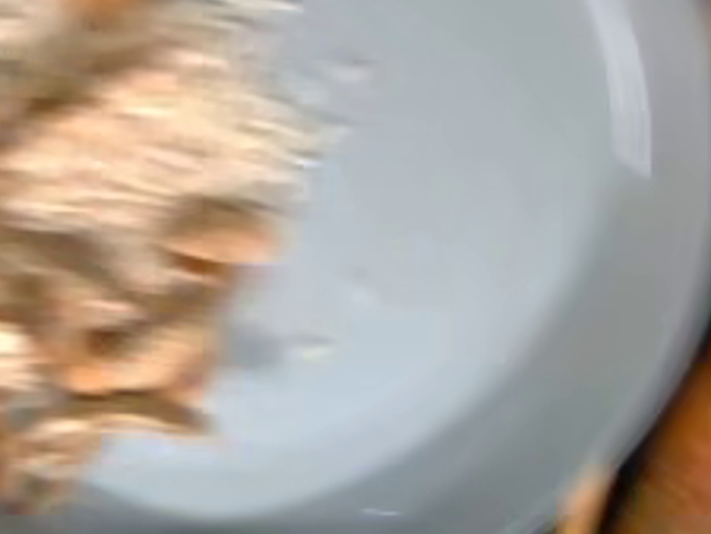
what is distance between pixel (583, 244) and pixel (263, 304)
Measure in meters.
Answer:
It comes to 0.067 m.
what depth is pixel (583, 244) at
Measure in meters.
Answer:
About 0.215 m.
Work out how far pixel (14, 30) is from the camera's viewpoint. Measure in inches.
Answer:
Close to 7.2 in.
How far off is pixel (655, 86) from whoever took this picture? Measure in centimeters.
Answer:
Roughly 19.6 cm.
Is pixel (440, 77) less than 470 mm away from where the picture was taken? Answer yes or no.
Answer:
yes
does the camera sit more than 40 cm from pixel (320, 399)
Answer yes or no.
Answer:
no
